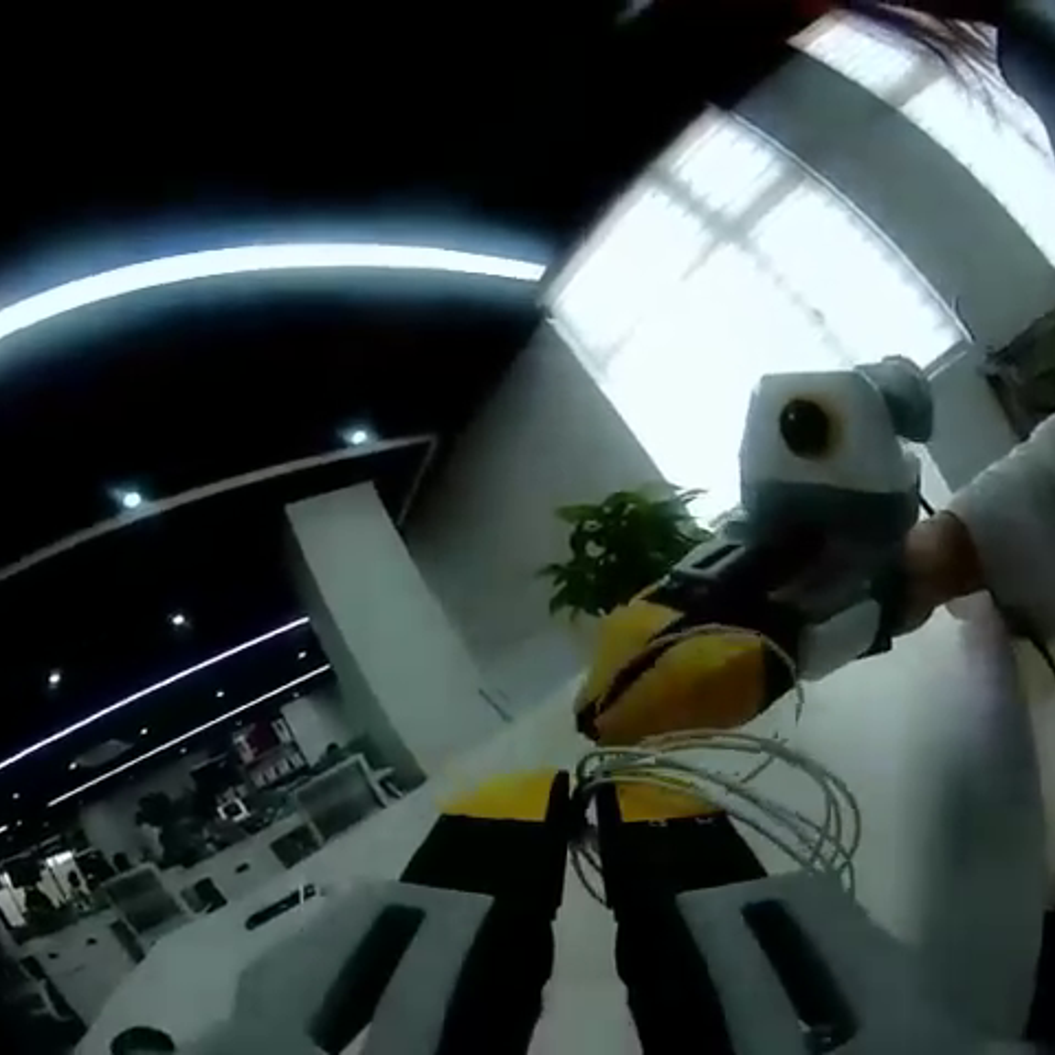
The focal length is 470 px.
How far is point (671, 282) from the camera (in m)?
1.971
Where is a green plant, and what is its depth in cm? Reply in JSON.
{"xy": [629, 537], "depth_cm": 88.2}
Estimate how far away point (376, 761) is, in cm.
305.4
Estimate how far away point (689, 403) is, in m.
2.156
